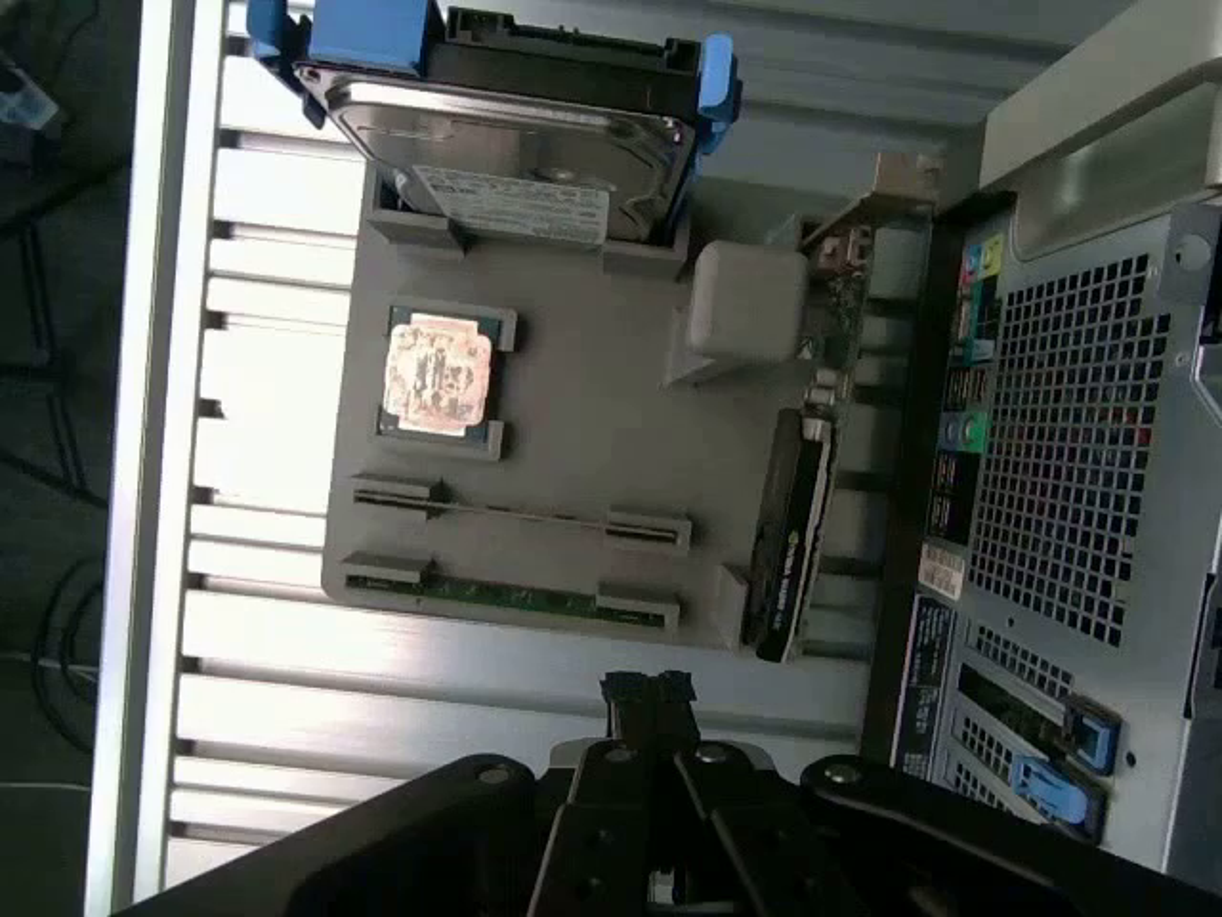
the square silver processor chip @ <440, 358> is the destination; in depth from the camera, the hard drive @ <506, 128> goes farther
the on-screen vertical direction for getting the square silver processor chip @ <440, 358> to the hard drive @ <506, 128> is up
